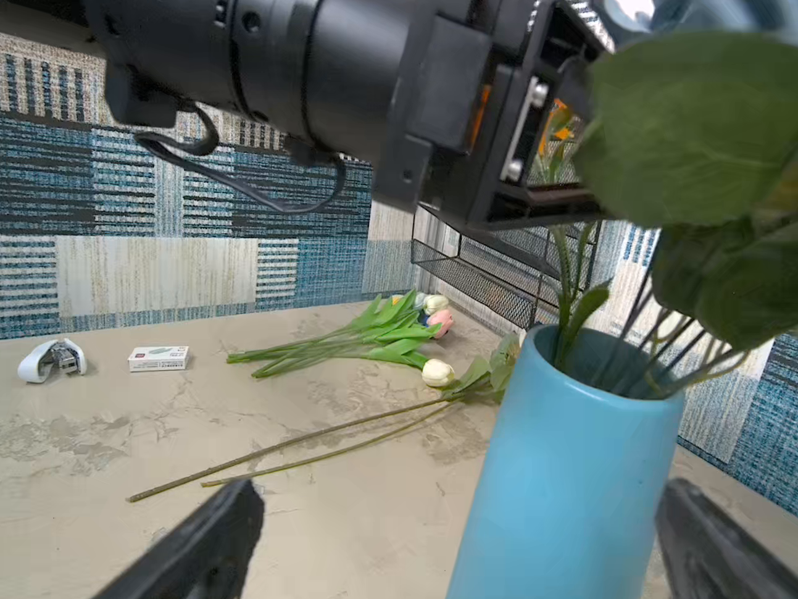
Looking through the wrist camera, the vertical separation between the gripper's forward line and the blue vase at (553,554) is 8.8 cm down.
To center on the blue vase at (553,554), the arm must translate right.
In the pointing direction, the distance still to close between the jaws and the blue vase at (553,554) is 4.3 cm.
